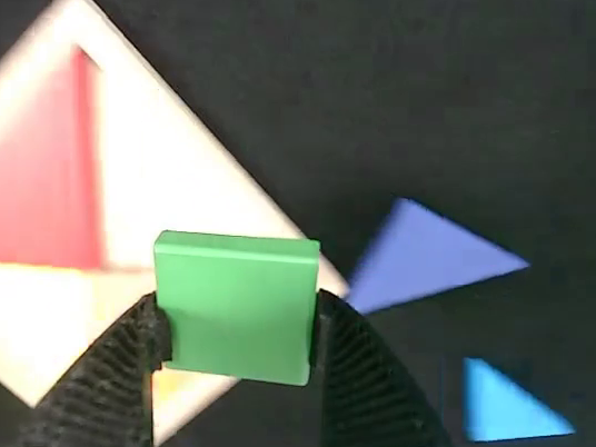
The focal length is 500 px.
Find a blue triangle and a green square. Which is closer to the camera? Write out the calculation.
Blue triangle: pixel (423, 255), depth ≈ 17.8 cm
Green square: pixel (235, 294), depth ≈ 11.8 cm
Depths: 11.8 < 17.8
Answer: green square
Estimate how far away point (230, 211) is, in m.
0.18
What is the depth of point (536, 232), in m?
0.18
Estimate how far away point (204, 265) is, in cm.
11.6
